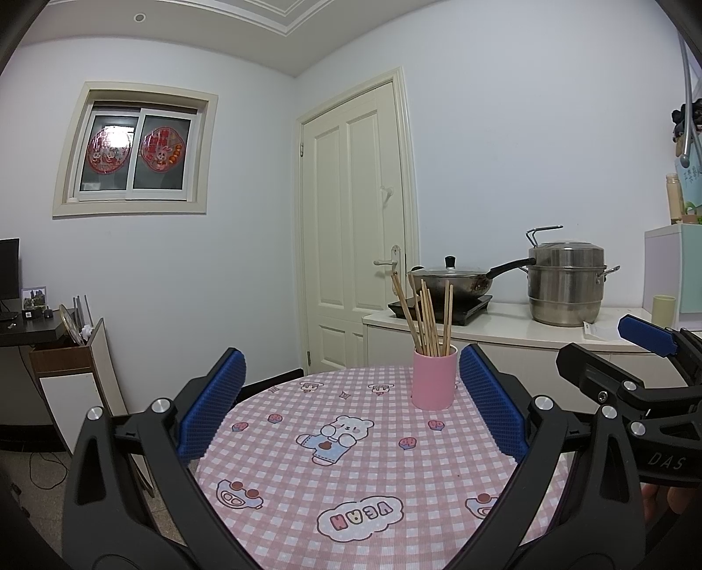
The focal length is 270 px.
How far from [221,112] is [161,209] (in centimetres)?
78.0

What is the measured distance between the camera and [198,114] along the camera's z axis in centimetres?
140.6

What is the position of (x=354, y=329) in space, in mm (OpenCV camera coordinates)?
(3, 349, 1598)

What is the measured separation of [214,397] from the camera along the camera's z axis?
0.084m

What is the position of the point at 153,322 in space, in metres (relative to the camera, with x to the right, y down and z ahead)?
(-1.128, 0.292, 1.213)

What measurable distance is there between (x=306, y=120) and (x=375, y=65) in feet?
2.213

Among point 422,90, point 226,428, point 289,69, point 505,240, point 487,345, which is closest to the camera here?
point 226,428

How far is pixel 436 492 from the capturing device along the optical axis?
22.7 centimetres

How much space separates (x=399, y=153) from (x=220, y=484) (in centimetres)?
143.9

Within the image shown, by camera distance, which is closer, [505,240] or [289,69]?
[505,240]

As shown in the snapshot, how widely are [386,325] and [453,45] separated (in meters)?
1.446

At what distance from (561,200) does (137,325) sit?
2123mm

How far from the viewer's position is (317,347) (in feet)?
6.024

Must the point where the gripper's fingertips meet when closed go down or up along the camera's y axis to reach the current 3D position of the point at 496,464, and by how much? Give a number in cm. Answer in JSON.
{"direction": "down", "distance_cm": 21.9}

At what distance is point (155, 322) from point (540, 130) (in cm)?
213.4

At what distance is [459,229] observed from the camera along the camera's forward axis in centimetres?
113.2

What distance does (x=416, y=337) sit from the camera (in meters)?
0.454

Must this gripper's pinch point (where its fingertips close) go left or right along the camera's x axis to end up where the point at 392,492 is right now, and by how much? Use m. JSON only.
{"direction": "right", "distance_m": 0.046}

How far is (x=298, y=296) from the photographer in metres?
1.943

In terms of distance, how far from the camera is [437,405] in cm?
41.9

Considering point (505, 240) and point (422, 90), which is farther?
point (422, 90)

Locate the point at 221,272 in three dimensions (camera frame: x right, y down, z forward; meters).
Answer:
(-0.816, 0.013, 1.549)

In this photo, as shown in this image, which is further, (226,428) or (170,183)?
(170,183)

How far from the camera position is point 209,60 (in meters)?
1.292

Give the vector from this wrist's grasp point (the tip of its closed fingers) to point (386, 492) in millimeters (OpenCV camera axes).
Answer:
(39, 226, 107)

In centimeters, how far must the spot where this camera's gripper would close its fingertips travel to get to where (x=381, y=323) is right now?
72.8

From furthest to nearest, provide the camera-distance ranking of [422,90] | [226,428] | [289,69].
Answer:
[289,69]
[422,90]
[226,428]
